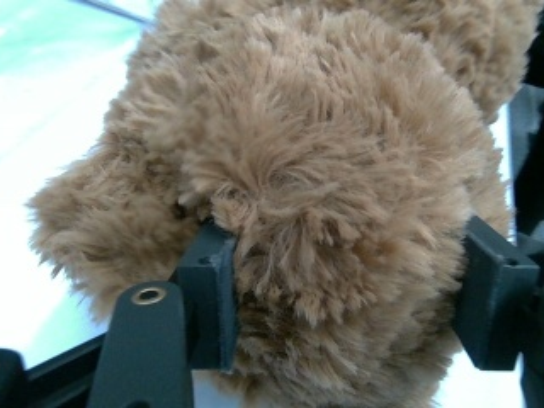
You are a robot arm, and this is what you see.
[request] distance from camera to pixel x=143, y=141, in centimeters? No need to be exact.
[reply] 10 centimeters
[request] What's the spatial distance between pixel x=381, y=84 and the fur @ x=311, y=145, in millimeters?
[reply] 23 millimeters
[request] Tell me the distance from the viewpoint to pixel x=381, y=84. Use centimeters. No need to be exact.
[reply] 9 centimeters
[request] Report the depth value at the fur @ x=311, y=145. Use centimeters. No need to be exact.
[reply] 8 centimeters
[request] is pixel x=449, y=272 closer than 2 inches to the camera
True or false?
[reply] false
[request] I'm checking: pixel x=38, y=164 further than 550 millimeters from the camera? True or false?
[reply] false
